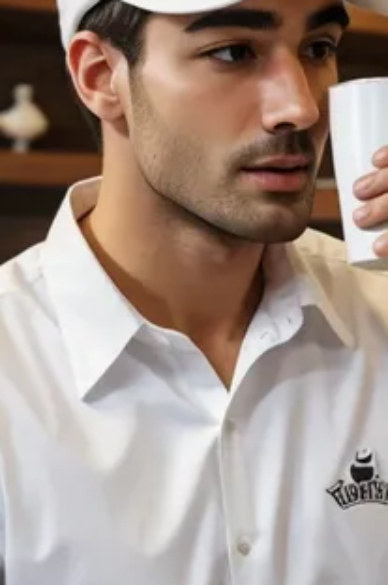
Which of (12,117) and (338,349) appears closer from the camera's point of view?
(338,349)

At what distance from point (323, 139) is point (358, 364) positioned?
264mm

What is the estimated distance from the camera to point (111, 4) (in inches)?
71.1

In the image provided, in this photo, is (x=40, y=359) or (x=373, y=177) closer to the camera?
(x=373, y=177)

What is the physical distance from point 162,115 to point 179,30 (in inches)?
3.1

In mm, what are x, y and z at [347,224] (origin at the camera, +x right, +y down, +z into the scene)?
(115, -51, 1399)

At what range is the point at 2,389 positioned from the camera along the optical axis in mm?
1704

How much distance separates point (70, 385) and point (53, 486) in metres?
0.12

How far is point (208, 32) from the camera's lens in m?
1.69

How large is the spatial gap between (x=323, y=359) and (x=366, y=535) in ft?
0.63

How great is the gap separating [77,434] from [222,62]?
0.36 meters

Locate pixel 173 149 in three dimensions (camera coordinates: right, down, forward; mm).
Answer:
(-19, -133, 1742)

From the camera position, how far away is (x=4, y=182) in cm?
385

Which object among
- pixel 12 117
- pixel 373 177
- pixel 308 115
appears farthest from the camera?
pixel 12 117

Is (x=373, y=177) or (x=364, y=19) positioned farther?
(x=364, y=19)

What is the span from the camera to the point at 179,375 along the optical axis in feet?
5.89

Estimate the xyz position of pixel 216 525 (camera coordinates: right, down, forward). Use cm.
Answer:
(2, 22, 173)

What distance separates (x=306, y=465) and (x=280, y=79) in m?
0.39

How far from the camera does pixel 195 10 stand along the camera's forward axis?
5.40ft

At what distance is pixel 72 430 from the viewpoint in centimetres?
171

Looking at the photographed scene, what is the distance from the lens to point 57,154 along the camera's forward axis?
392cm

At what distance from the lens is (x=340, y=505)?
180 cm

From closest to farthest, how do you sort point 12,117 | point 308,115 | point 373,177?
1. point 373,177
2. point 308,115
3. point 12,117
